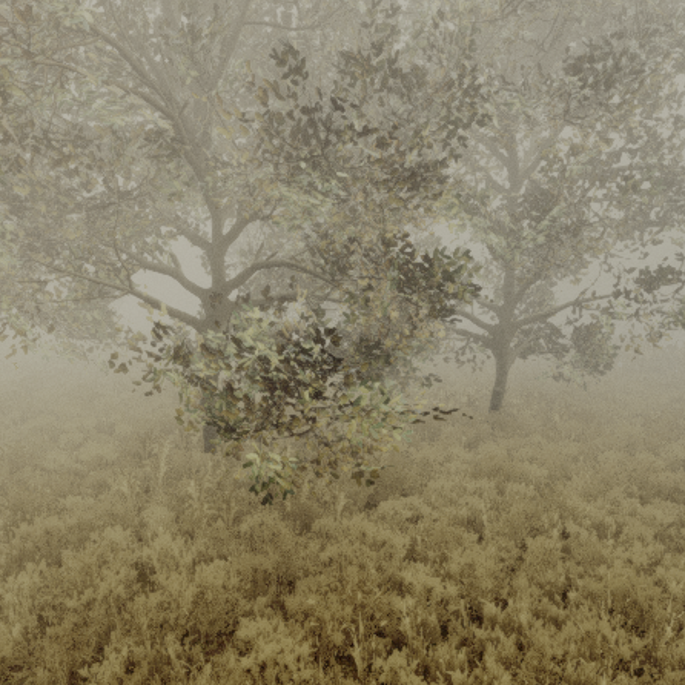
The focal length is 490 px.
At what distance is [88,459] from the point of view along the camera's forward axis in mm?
8520

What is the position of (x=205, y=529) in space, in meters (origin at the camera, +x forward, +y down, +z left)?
(6.21, 2.47, 1.80)

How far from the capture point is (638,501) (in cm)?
765

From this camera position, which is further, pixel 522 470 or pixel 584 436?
pixel 584 436

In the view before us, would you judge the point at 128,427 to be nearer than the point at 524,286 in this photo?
Yes

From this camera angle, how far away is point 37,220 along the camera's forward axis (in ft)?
30.3

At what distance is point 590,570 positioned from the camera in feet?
18.2

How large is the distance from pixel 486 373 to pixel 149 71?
16.9m

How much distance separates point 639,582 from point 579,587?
0.67m

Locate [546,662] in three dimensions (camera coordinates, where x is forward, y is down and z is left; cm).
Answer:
(380, 268, -170)

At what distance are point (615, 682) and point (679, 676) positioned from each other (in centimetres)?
49

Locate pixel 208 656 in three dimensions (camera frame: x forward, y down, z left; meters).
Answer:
(4.25, 2.92, 1.25)

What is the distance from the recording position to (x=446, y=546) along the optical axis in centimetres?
586

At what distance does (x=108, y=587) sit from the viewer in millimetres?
4367

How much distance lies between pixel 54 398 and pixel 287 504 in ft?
33.4

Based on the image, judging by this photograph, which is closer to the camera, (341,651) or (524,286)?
(341,651)

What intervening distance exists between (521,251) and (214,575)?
8.42 m

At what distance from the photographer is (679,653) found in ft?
13.0

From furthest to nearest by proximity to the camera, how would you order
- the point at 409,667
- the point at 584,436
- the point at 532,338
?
1. the point at 532,338
2. the point at 584,436
3. the point at 409,667

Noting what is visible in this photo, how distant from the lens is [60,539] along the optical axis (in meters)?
5.86

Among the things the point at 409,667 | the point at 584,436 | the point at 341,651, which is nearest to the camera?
the point at 409,667

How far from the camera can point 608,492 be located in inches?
311

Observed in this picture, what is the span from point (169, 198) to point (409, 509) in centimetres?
583
